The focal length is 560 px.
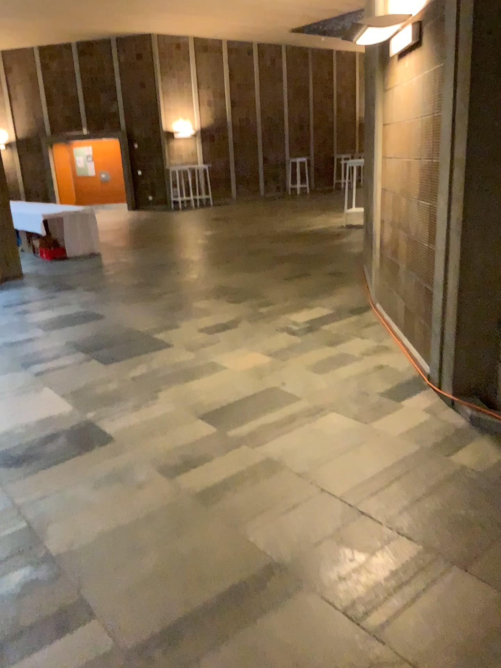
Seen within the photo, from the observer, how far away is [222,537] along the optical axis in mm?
2170

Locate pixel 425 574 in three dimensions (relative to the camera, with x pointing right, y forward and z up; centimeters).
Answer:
(61, 193, -86)

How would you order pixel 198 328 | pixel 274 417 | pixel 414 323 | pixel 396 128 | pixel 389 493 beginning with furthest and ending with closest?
pixel 198 328
pixel 396 128
pixel 414 323
pixel 274 417
pixel 389 493

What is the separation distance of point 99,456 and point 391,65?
332cm

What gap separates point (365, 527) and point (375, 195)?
3.23 metres

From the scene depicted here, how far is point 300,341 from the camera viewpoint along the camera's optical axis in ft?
14.0

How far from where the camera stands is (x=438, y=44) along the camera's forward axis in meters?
3.01

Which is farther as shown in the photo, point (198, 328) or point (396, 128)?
point (198, 328)

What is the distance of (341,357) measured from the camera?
3938 millimetres

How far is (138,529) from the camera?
88.2 inches

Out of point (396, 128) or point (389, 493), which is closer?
point (389, 493)

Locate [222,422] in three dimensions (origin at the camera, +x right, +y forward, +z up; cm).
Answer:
(-15, 308, -53)

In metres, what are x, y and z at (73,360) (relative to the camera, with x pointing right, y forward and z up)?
(-1.32, 4.17, -0.25)

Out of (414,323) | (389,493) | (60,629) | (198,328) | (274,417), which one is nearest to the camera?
(60,629)

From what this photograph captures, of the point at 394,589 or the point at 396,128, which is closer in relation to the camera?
the point at 394,589

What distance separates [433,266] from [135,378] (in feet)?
6.64

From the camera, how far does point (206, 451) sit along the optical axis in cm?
280

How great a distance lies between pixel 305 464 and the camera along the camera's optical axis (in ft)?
8.67

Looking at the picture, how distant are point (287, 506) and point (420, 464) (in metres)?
0.69

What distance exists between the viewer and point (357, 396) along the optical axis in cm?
333

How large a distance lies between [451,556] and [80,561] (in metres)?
1.36

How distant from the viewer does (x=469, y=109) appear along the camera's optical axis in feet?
8.95

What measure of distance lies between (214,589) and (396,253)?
2.96 metres
